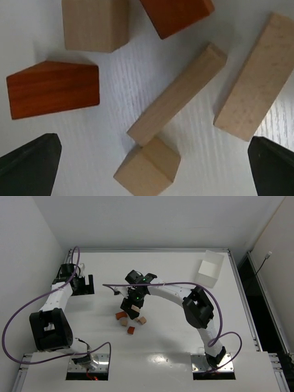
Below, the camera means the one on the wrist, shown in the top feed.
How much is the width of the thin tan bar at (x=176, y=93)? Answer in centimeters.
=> About 1.5 cm
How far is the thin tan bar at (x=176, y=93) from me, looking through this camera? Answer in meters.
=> About 0.195 m
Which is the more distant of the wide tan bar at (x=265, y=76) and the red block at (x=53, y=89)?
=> The red block
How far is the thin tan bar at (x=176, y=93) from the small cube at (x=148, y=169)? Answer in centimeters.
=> About 5.2 cm
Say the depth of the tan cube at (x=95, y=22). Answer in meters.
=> About 0.175 m
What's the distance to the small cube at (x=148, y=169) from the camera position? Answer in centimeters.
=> About 20.2 cm
